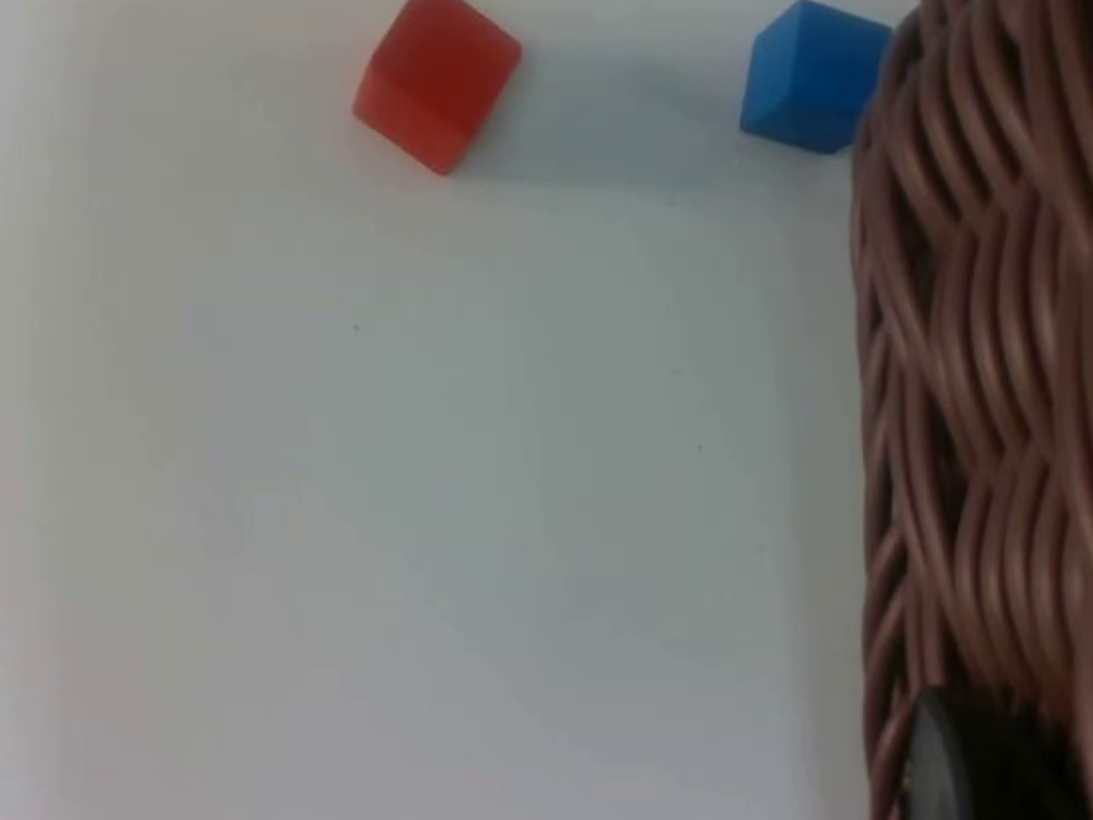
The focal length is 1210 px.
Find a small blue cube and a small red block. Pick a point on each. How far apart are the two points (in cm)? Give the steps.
Small blue cube: pixel (814, 74), depth ~ 32.7 cm
Small red block: pixel (437, 74), depth ~ 29.1 cm
Difference in the image plane ~ 9.7 cm
Depth difference = 32.7 - 29.1 = 3.6 cm
Total distance = sqrt(difference in the image plane**2 + depth difference**2) = sqrt(9.7**2 + 3.6**2) = 10.3 cm
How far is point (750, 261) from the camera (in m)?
0.347
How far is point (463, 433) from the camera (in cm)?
31.1
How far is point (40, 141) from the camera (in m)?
0.287
